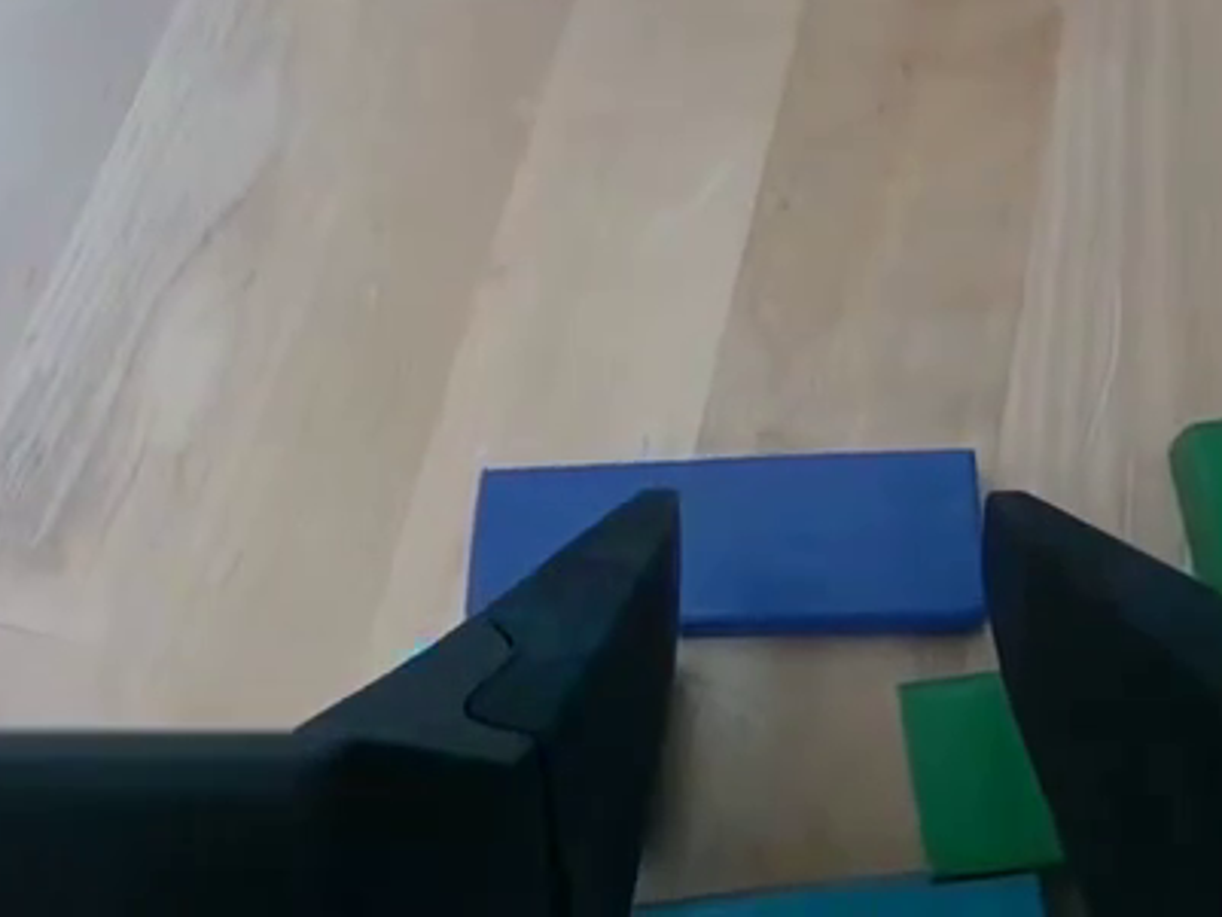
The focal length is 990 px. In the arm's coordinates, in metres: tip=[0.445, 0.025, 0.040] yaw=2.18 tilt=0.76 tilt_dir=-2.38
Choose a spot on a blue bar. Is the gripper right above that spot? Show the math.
Blue bar: pixel (729, 543)
Spot straight below the gripper: (844, 600)
Offset right in the picture ≈ -0.016 m
Offset up in the picture ≈ 0.009 m
Picture right, in the arm's axes = (cos(yaw), sin(yaw)) = (cos(2.18), sin(2.18)) = (-0.572, 0.820)
Picture up, in the arm's axes = (-sin(yaw), cos(yaw)) = (-0.820, -0.572)
Move = offset right × picture right + offset up × picture up = -0.016 × (-0.572, 0.820) + 0.009 × (-0.820, -0.572) = (0.002, -0.018) m
Goal = tip + move = (0.445, 0.025) + (0.002, -0.018) = (0.447, 0.007) m
Length of the move = √(0.002² + (-0.018)²) = 0.018 m
Lined up (within 0.02 m)? 0.018 < 0.02, so yes
